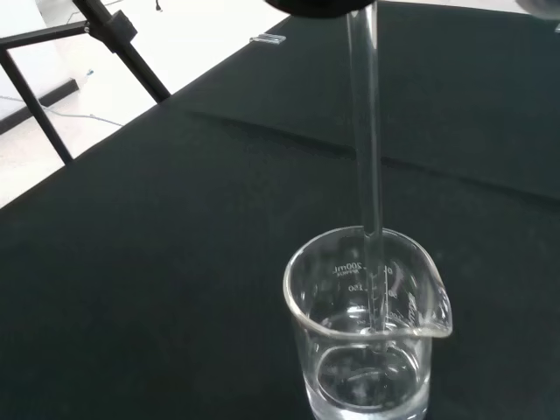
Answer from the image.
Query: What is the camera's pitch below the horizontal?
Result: 40 deg
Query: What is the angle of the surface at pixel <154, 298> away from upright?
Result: 90 deg
